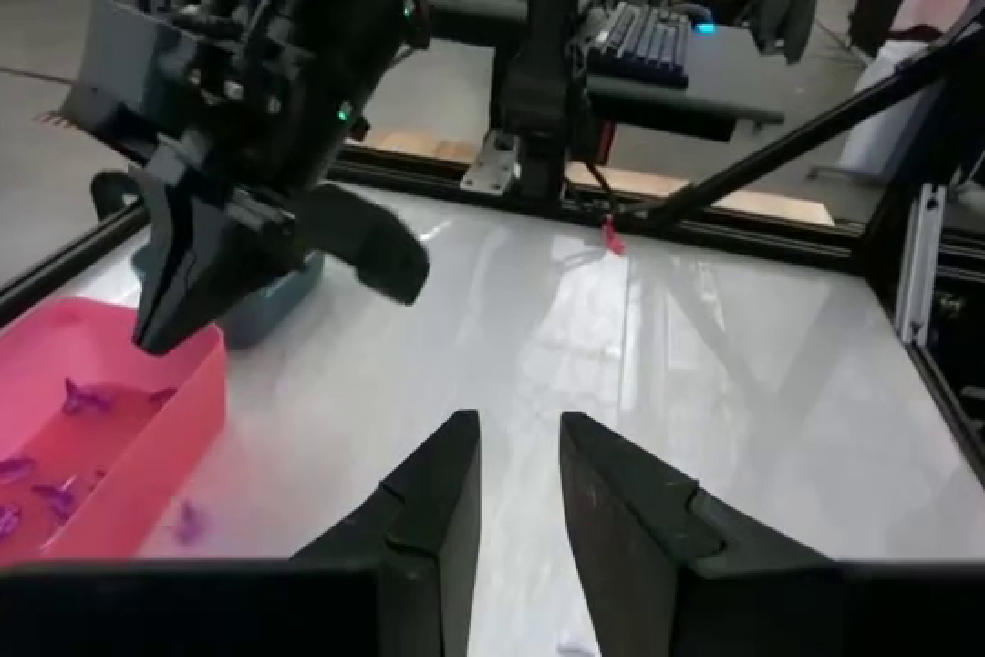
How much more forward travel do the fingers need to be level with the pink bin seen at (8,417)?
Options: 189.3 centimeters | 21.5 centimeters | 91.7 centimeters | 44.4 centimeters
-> 21.5 centimeters
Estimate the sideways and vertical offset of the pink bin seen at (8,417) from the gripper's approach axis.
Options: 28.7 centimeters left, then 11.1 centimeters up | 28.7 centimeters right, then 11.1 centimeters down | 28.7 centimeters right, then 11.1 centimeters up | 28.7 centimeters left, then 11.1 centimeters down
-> 28.7 centimeters left, then 11.1 centimeters down
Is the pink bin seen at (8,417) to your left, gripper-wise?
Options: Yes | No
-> Yes
